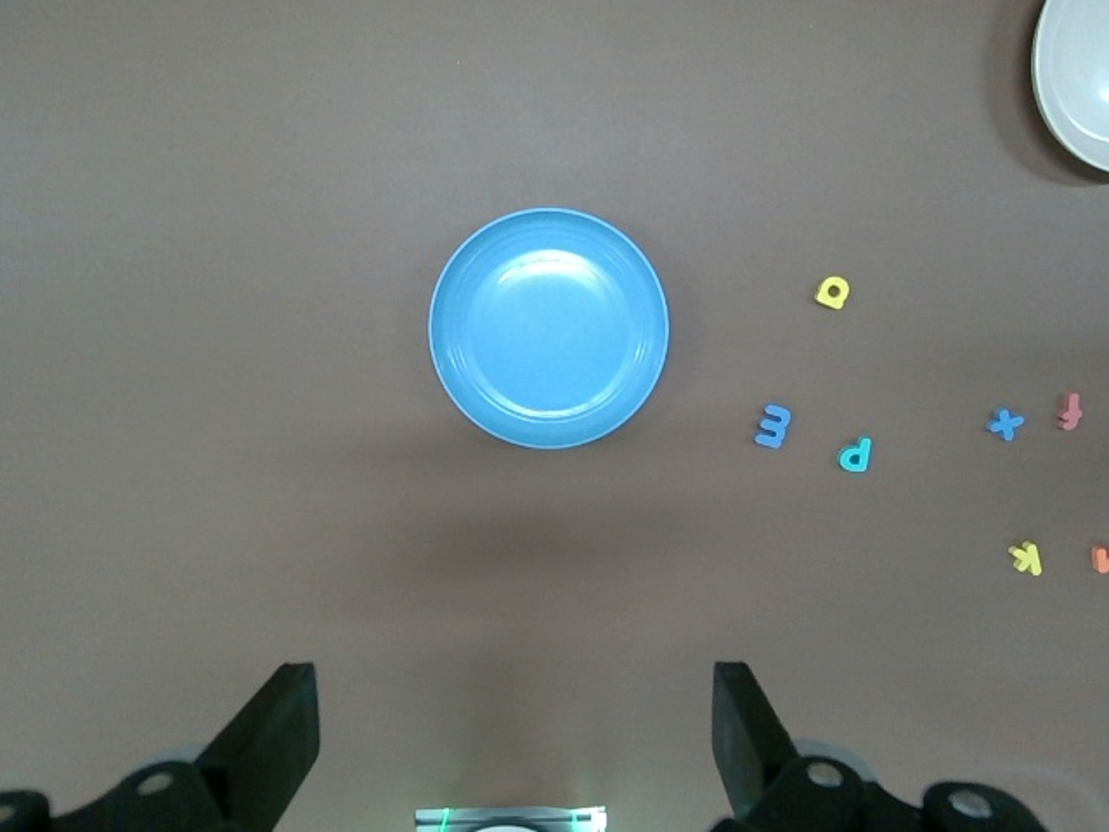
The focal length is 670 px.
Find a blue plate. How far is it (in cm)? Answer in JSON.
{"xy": [548, 328], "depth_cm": 57.3}
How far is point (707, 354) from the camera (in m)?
0.587
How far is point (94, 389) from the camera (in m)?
0.582
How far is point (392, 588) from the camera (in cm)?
62.8
